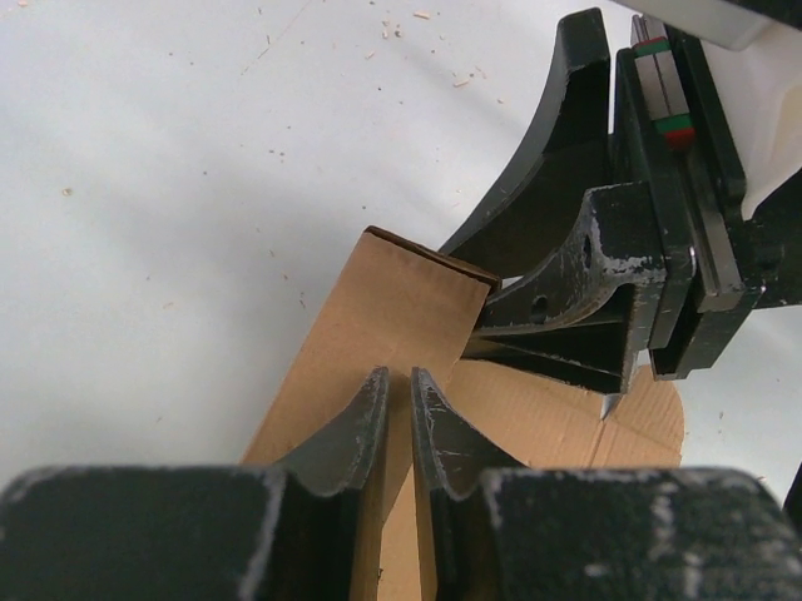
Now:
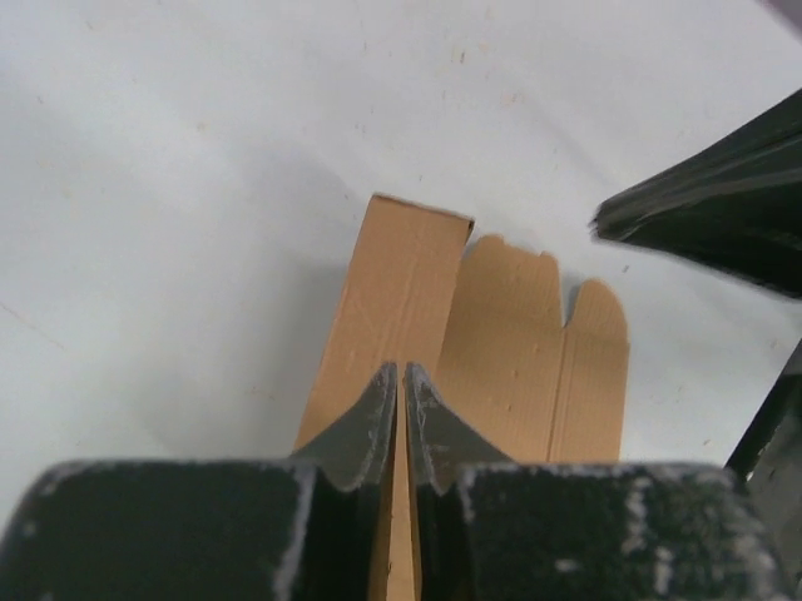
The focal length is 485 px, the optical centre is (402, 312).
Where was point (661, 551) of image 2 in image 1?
on the gripper
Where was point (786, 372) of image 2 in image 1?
out of view
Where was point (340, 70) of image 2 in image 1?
[240, 87]
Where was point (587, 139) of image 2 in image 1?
hidden
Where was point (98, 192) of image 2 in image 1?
out of view
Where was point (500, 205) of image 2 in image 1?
hidden
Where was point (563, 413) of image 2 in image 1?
hidden
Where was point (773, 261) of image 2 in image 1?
moved
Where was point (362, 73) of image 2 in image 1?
[270, 85]
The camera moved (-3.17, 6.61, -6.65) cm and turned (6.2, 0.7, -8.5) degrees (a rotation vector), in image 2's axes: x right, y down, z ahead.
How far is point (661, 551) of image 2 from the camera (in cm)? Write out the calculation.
In image 1: it moves with the camera, so can't triangulate
Depth by eye: about 2.9 cm
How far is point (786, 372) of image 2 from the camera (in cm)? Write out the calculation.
In image 1: out of view, so can't triangulate
Depth by eye: about 36.0 cm
